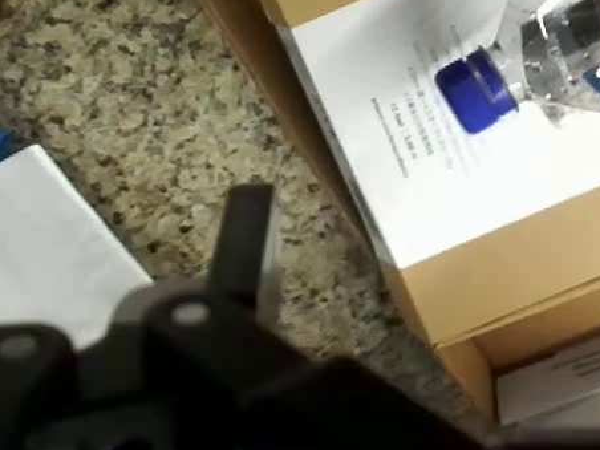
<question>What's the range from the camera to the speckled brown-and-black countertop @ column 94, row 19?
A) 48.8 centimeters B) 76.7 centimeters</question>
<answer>A</answer>
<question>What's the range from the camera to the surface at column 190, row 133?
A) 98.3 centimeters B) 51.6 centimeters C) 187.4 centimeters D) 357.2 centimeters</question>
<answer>B</answer>
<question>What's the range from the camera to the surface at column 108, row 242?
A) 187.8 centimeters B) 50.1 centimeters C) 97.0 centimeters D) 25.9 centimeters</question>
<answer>B</answer>
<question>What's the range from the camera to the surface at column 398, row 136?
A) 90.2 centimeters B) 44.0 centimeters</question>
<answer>B</answer>
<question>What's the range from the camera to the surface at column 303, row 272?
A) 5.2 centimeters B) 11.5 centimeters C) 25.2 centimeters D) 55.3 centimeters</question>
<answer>D</answer>
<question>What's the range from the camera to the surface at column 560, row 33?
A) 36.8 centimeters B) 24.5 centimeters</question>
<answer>A</answer>
